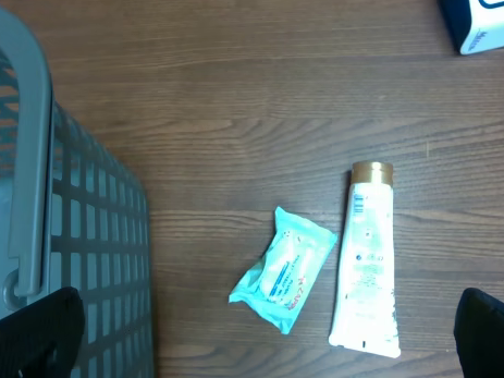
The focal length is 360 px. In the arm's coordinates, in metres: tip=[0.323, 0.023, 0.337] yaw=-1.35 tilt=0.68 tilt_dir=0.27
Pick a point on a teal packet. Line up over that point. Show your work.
Teal packet: at (273, 287)
Where the gripper would land: (274, 274)
Error right in the picture: about -0.001 m
Error up in the picture: about -0.013 m
Picture right, in the arm's axes = (cos(yaw), sin(yaw)) = (cos(-1.35), sin(-1.35)) = (0.219, -0.976)
Picture up, in the arm's axes = (-sin(yaw), cos(yaw)) = (0.976, 0.219)
Move = error right * picture right + error up * picture up = -0.001 * (0.219, -0.976) + (-0.013) * (0.976, 0.219) = (-0.013, -0.002) m
Target = tip + move = (0.323, 0.023) + (-0.013, -0.002) = (0.310, 0.021) m
Distance to move = sqrt((-0.013)^2 + (-0.002)^2) = 0.013 m
Already lined up (within 0.02 m)? 0.013 < 0.02, so yes
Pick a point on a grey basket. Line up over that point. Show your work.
Grey basket: at (31, 209)
Where the gripper would land: (274, 274)
Error right in the picture: about -0.116 m
Error up in the picture: about 0.036 m
Picture right, in the arm's axes = (cos(yaw), sin(yaw)) = (cos(-1.35), sin(-1.35)) = (0.219, -0.976)
Picture up, in the arm's axes = (-sin(yaw), cos(yaw)) = (0.976, 0.219)
Move = error right * picture right + error up * picture up = -0.116 * (0.219, -0.976) + 0.036 * (0.976, 0.219) = (0.010, 0.121) m
Target = tip + move = (0.323, 0.023) + (0.010, 0.121) = (0.333, 0.144) m
Distance to move = sqrt(0.010^2 + 0.121^2) = 0.121 m
Already lined up (within 0.02 m)? 0.121 >= 0.02, so no
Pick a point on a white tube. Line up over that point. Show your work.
White tube: at (365, 325)
Where the gripper would land: (274, 274)
Error right in the picture: about 0.099 m
Error up in the picture: about -0.053 m
Picture right, in the arm's axes = (cos(yaw), sin(yaw)) = (cos(-1.35), sin(-1.35)) = (0.219, -0.976)
Picture up, in the arm's axes = (-sin(yaw), cos(yaw)) = (0.976, 0.219)
Move = error right * picture right + error up * picture up = 0.099 * (0.219, -0.976) + (-0.053) * (0.976, 0.219) = (-0.030, -0.108) m
Target = tip + move = (0.323, 0.023) + (-0.030, -0.108) = (0.293, -0.085) m
Distance to move = sqrt((-0.030)^2 + (-0.108)^2) = 0.112 m
Already lined up (within 0.02 m)? 0.112 >= 0.02, so no
